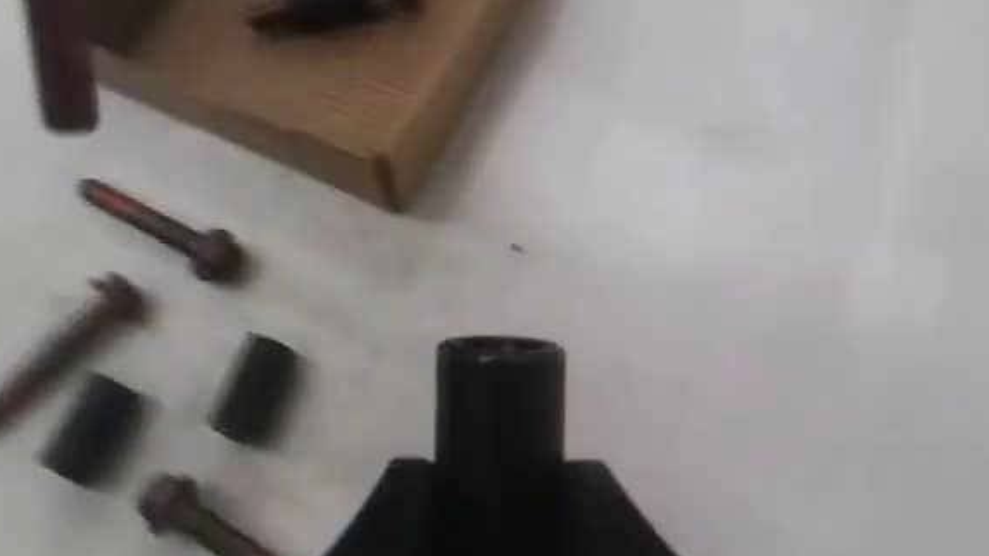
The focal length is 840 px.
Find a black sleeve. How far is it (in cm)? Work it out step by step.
Location: (499, 432)
Opposite edges: (434, 474), (563, 474)
Span in pixels = 563 − 434 = 129 px
Real span ≈ 1.7 cm
Depth = focal length × real span ÷ span in pixels = 840 × 1.7 ÷ 129 = 11.1 cm
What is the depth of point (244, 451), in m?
0.29
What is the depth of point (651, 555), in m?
0.09
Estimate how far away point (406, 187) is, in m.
0.32
